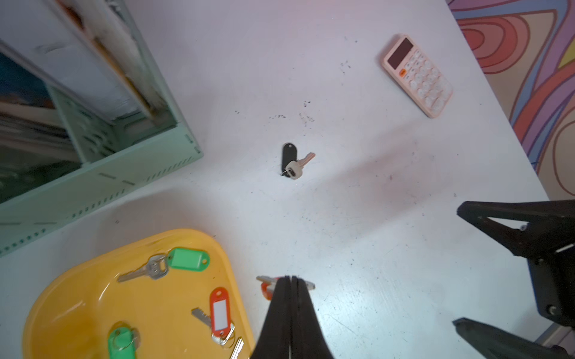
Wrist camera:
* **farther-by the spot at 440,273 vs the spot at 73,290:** 124 mm
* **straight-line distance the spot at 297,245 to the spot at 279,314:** 216 mm
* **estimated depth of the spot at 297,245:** 281 mm
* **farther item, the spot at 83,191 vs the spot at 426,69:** the spot at 426,69
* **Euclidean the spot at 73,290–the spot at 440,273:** 466 mm
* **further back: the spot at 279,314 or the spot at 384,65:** the spot at 384,65
